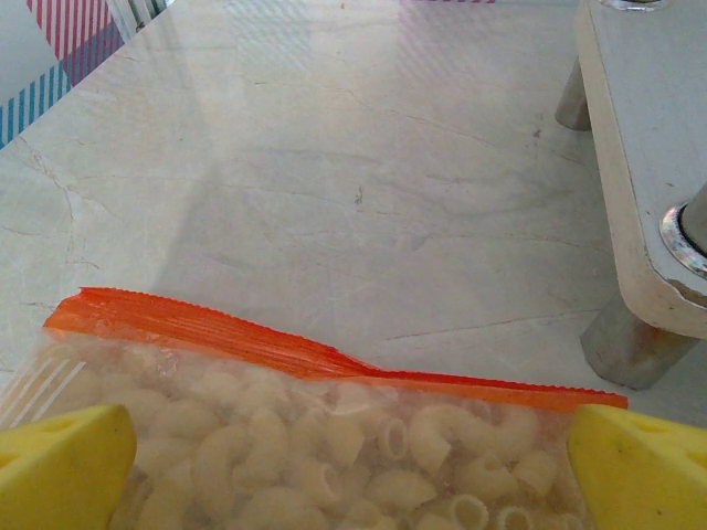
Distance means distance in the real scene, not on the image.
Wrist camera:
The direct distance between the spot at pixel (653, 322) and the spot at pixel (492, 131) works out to 17 centimeters.
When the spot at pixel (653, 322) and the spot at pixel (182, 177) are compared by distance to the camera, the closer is the spot at pixel (653, 322).
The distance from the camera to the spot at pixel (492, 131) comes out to 25 centimeters.
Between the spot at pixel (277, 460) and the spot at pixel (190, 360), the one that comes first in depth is the spot at pixel (277, 460).
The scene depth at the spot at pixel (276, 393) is 12 centimeters.
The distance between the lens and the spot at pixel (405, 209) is 21 centimeters.
